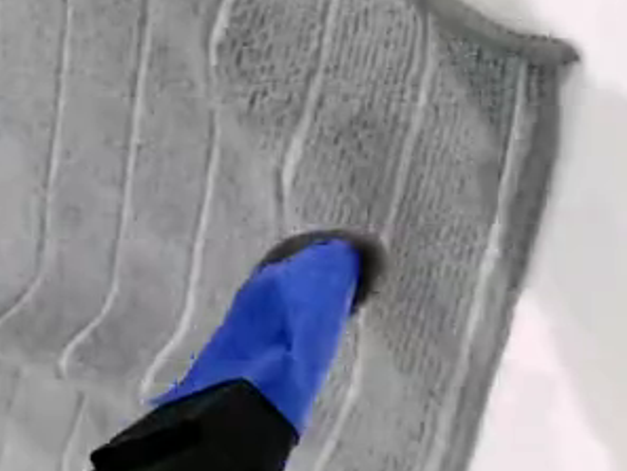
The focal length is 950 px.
the spot at pixel (596, 117) z-depth - 0.189 metres.
further back: the spot at pixel (556, 201) or the spot at pixel (121, 222) - The spot at pixel (121, 222).
the spot at pixel (402, 343) camera depth - 0.236 metres.
closer: the spot at pixel (421, 3) or the spot at pixel (74, 195) - The spot at pixel (421, 3).
the spot at pixel (102, 349) range from camera - 0.317 metres.
the spot at pixel (402, 343) / the spot at pixel (121, 222) distance - 0.103 metres.
